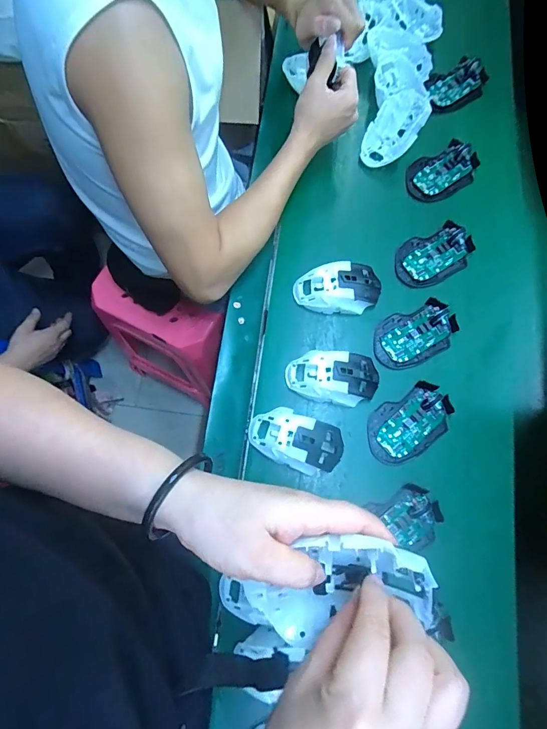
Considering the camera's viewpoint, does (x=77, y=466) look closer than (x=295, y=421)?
Yes

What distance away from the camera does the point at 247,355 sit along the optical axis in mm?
542

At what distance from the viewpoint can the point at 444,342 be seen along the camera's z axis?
540 mm

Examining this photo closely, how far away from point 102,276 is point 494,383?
2.542 ft

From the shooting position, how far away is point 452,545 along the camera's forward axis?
0.471 metres

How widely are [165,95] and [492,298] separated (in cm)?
48.4

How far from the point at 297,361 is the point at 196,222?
20.8cm

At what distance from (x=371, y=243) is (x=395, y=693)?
0.529 m

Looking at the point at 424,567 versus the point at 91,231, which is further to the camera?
the point at 91,231

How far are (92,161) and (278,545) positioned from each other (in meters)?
0.469

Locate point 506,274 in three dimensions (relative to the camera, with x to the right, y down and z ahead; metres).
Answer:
(0.332, -0.129, 0.573)

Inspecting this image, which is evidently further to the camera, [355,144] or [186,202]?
[355,144]

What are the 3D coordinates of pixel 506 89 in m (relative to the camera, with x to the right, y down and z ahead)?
(0.377, -0.446, 0.652)

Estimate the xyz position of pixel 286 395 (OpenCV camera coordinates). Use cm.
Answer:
(1.7, 4.0, 52.6)

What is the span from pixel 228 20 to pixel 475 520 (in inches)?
31.69

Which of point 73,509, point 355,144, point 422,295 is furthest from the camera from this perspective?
point 355,144

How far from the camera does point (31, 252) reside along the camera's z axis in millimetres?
1046

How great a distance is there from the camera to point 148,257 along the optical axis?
66.9cm

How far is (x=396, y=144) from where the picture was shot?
0.614m

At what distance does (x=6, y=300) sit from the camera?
1045mm

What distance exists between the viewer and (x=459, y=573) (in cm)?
46.3

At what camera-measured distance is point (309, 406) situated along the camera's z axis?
1.719ft

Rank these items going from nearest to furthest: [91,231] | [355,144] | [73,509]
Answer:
[73,509] → [355,144] → [91,231]
